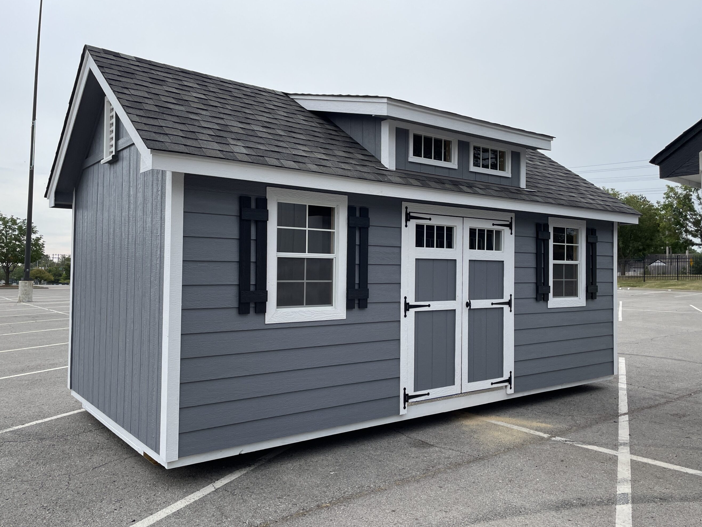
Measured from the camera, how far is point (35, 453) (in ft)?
16.0

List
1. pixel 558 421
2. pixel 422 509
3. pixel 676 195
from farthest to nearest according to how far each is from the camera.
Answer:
pixel 676 195
pixel 558 421
pixel 422 509

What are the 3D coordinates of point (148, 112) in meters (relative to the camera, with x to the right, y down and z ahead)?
(-1.72, -1.28, 4.35)

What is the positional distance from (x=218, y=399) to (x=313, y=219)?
1.87 m

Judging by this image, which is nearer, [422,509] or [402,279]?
[422,509]

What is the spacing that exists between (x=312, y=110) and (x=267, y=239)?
101 inches

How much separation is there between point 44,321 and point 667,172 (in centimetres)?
1594

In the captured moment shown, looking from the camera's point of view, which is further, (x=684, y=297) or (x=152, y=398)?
(x=684, y=297)

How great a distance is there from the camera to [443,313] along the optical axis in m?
5.90

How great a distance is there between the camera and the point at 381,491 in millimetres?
3944

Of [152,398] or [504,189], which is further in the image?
[504,189]

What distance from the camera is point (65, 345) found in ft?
36.6

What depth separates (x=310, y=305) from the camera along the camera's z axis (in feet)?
16.2

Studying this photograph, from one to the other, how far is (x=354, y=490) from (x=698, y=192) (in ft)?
156

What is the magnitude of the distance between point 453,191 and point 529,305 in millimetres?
2194

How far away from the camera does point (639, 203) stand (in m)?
48.0

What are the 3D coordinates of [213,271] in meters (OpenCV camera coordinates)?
(-1.16, 0.06, 4.28)

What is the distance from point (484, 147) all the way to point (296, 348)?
3848 millimetres

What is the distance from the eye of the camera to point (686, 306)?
826 inches

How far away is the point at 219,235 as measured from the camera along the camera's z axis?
4.32 meters

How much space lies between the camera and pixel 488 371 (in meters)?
6.34

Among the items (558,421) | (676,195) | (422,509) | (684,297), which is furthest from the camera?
(676,195)

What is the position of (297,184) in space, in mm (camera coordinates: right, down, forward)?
(-481, -709, 4550)
